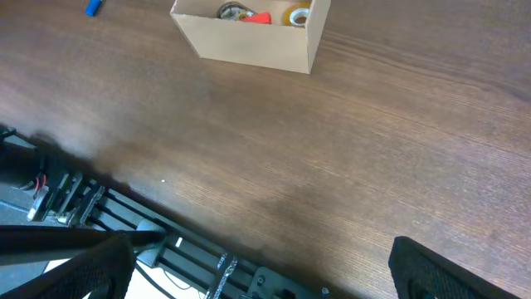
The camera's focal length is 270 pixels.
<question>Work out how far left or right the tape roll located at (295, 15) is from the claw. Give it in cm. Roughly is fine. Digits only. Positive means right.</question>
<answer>5</answer>
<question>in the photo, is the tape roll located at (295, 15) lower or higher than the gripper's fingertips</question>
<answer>higher</answer>
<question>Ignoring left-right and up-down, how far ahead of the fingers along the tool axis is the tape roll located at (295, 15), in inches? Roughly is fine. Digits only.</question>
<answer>16</answer>
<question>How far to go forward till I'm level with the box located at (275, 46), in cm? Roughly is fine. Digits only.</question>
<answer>31</answer>
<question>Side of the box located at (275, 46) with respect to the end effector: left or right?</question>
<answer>right</answer>
